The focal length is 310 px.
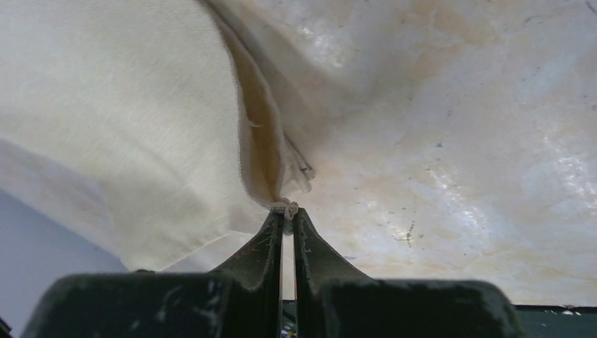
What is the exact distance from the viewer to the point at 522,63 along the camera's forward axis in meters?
0.102

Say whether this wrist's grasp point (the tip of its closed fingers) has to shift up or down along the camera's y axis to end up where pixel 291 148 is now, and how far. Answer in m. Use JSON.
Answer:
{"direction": "up", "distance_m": 0.034}

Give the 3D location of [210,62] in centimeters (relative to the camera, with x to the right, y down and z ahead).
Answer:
(-4.3, -5.3, 14.9)

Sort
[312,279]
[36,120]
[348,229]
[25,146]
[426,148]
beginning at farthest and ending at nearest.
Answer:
[25,146], [36,120], [348,229], [426,148], [312,279]

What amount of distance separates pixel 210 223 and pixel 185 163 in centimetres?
6.4

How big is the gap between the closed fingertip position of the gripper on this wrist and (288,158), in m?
0.041

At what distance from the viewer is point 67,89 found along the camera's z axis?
0.218 m

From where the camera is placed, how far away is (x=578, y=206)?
0.136m

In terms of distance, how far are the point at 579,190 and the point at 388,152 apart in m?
0.081

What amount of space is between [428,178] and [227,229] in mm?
168

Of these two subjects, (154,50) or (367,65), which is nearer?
(367,65)

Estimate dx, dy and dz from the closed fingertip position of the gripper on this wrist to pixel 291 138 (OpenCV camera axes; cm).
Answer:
(0.0, -3.9, 2.3)

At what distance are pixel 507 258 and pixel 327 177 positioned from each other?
4.63 inches

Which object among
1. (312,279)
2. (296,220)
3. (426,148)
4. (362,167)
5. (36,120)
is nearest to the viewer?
(312,279)

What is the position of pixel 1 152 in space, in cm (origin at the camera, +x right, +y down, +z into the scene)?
(-39.5, -2.5, 39.9)

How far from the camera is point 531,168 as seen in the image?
13.0cm

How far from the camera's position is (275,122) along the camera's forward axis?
158 mm

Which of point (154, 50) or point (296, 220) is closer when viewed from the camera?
point (296, 220)

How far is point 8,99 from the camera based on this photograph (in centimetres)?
25.9

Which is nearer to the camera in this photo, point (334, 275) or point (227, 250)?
point (334, 275)

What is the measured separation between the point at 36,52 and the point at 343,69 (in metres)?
0.207

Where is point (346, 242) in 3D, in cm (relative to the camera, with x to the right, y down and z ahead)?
(3.7, 5.6, 23.8)

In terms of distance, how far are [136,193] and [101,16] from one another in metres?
0.180

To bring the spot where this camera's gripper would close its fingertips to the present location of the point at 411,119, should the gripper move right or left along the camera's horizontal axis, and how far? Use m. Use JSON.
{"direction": "right", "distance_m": 0.054}

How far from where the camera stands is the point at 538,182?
0.134 metres

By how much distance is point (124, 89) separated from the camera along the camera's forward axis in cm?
19.4

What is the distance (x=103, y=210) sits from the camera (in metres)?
0.423
